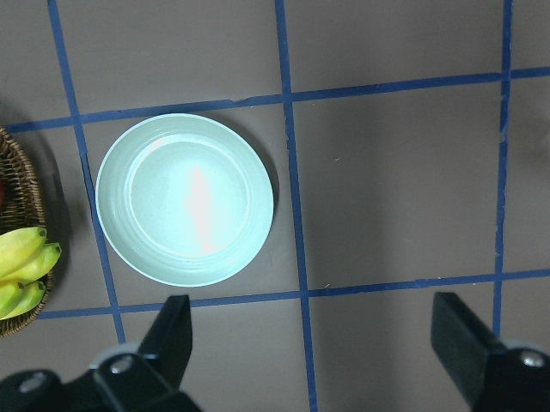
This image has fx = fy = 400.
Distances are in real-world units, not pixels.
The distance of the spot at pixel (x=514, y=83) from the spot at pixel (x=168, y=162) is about 0.39 metres.
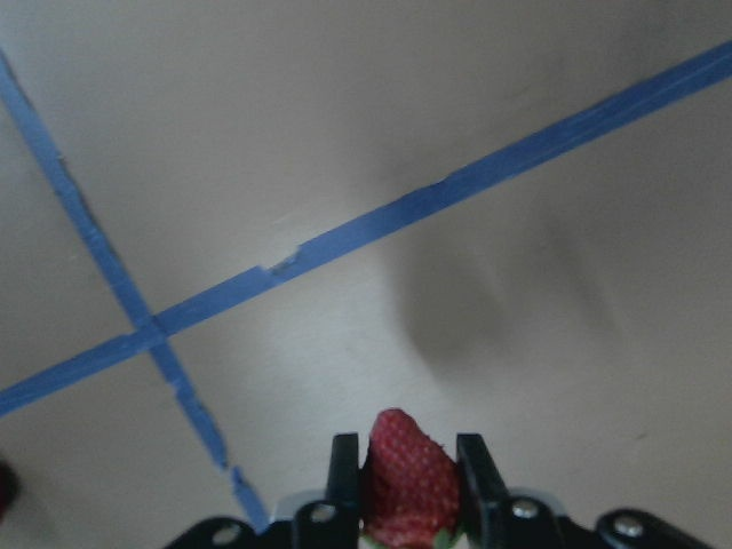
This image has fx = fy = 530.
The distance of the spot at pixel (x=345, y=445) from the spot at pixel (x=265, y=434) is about 0.07 metres.
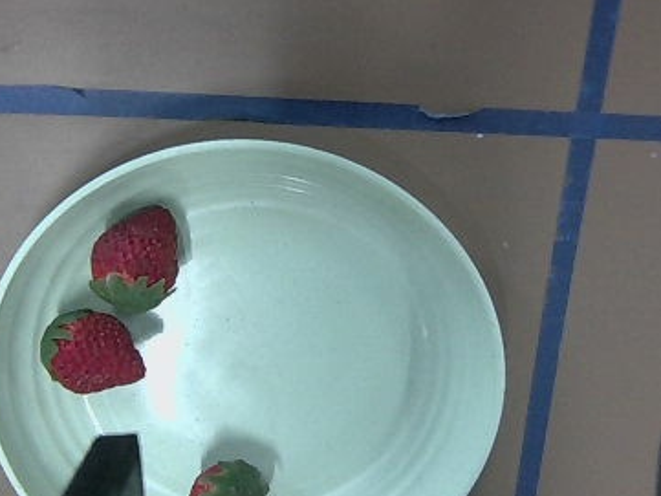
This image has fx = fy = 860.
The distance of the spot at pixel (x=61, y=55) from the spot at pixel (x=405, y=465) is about 0.21 metres.
